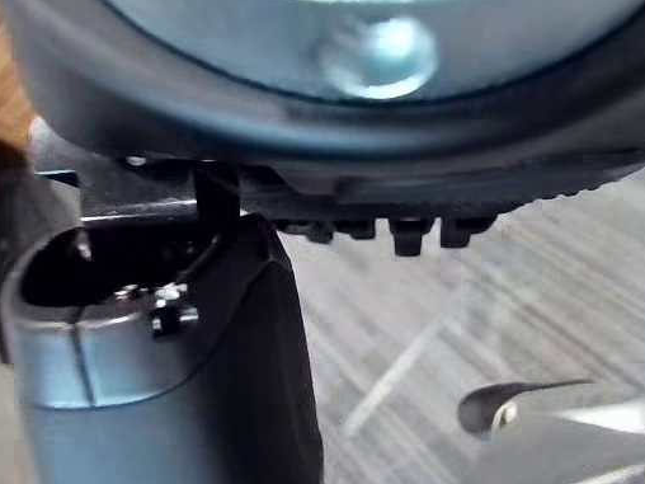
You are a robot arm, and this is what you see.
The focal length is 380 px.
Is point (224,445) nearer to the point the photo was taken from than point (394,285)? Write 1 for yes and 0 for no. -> 1
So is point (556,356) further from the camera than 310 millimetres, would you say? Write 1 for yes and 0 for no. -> 1
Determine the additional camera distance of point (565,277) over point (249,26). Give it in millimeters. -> 494 millimetres
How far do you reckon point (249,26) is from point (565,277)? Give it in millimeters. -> 621 millimetres
